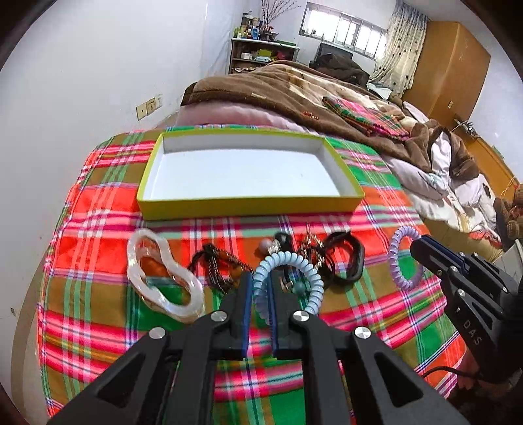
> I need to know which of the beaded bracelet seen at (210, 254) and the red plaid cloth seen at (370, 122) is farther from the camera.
The red plaid cloth
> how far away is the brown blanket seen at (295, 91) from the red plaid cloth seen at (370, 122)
Approximately 29.8 cm
